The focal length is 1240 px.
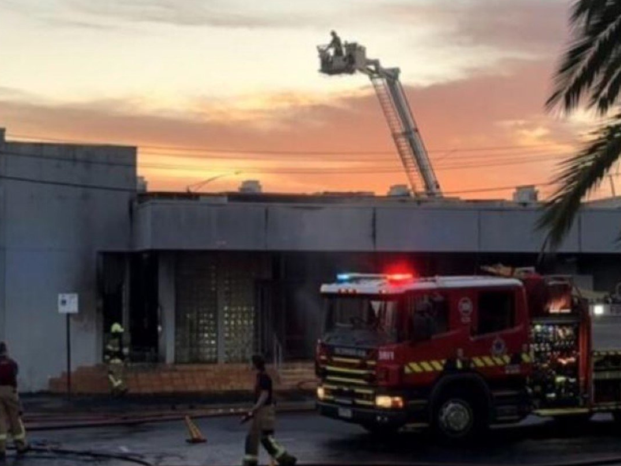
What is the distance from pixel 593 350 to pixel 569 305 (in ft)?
2.82

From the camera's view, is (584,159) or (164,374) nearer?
(584,159)

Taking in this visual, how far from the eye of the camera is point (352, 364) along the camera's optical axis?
63.3 feet

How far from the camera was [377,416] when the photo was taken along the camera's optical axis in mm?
18772

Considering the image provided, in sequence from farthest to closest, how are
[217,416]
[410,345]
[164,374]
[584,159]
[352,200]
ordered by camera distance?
1. [352,200]
2. [164,374]
3. [217,416]
4. [410,345]
5. [584,159]

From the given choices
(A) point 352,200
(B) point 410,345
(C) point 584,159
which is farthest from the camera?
(A) point 352,200

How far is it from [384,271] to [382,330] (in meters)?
14.8

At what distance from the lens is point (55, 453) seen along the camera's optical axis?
1783 centimetres

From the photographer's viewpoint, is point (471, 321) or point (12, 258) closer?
point (471, 321)

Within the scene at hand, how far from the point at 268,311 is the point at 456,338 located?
14.3 meters

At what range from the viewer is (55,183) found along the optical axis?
31.7 m

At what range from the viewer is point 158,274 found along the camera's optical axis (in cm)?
3239

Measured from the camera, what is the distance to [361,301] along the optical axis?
19.5 m

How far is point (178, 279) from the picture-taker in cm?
3244

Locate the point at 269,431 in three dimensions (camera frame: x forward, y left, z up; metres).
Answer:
(15.57, 0.52, -2.50)

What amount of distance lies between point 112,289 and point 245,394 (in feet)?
17.3

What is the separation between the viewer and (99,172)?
32.1 m

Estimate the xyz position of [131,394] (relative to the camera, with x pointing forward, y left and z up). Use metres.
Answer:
(29.54, 4.26, -3.85)

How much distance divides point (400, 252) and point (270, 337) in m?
4.18

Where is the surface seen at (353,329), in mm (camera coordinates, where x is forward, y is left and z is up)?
(19564, -680, -1524)

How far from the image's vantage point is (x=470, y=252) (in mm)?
32829

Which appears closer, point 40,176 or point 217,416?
point 217,416

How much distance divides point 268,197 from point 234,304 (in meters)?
4.90
